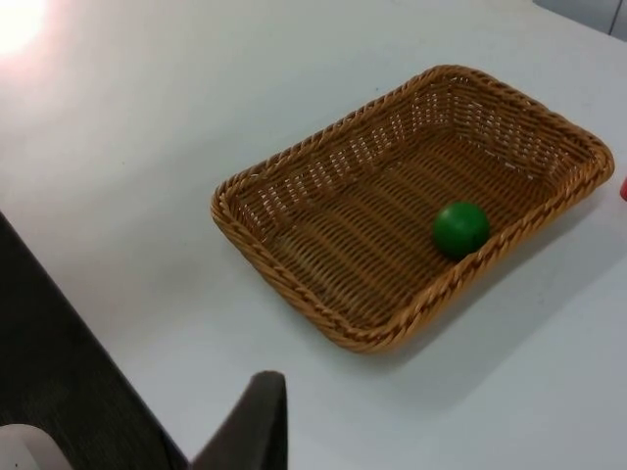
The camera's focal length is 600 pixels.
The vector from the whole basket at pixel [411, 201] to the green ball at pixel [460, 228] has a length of 8.4 cm.
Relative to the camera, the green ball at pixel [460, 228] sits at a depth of 46.3 cm.
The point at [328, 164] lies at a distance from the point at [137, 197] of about 18.3 cm.
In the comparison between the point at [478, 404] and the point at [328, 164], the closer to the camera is the point at [478, 404].
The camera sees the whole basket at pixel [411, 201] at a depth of 53.8 cm.
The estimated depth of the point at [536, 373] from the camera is 43.0 cm.
